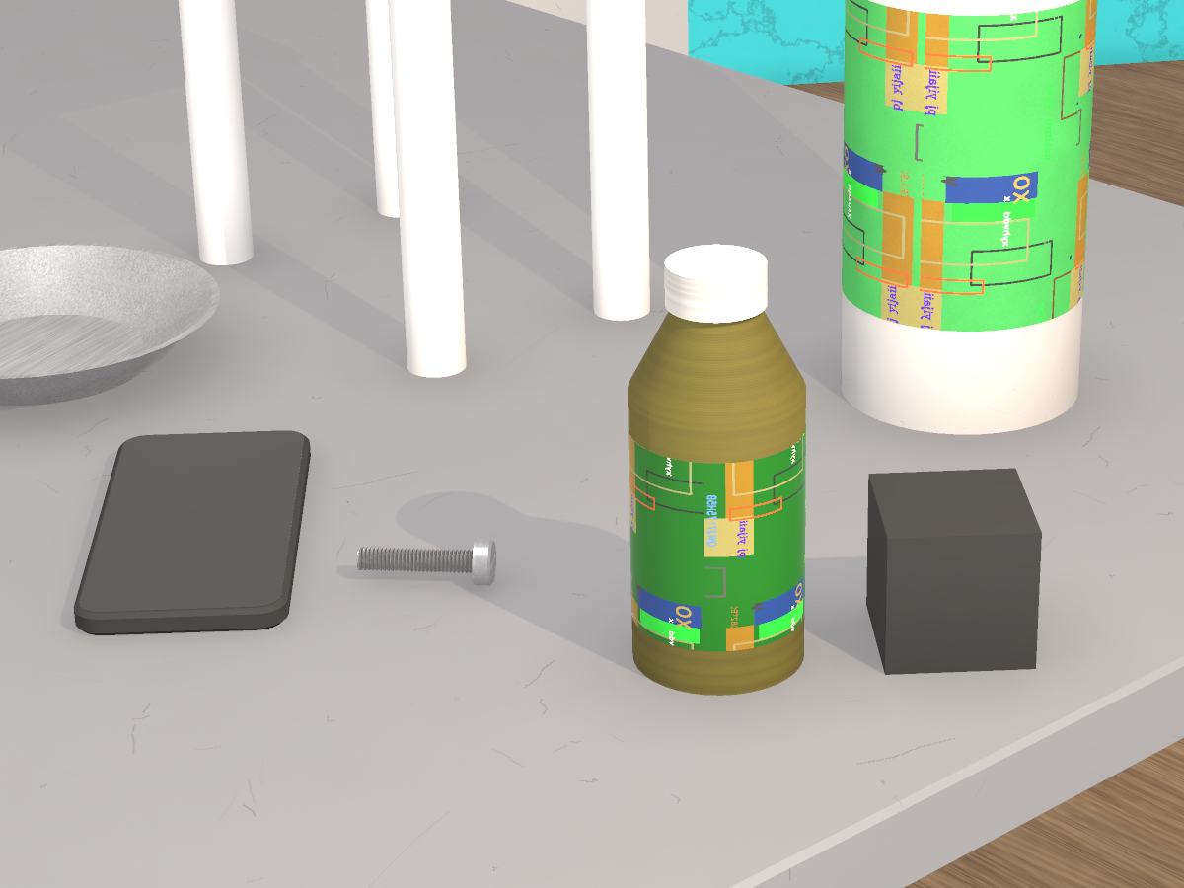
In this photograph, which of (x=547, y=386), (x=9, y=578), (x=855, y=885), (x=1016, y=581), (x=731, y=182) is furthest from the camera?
(x=731, y=182)

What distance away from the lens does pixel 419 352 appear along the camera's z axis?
1115 mm

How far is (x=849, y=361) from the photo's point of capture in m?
1.081

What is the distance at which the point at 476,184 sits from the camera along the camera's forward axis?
1.320 meters

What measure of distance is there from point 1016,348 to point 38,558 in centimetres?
34.9

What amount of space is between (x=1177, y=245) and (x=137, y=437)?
17.73 inches

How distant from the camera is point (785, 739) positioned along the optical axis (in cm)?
86.3

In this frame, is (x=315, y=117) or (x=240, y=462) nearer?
(x=240, y=462)

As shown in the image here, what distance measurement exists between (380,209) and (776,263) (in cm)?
18.3

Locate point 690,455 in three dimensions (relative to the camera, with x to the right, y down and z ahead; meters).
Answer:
(0.029, 0.003, 0.857)

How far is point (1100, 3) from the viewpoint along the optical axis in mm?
3841

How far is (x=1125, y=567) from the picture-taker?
959mm

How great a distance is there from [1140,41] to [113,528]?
3067mm

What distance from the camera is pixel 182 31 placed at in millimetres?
1198

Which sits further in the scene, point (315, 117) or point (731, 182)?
point (315, 117)

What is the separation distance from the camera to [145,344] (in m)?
1.142

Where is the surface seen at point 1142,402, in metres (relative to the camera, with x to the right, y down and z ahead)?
(0.202, -0.015, 1.081)
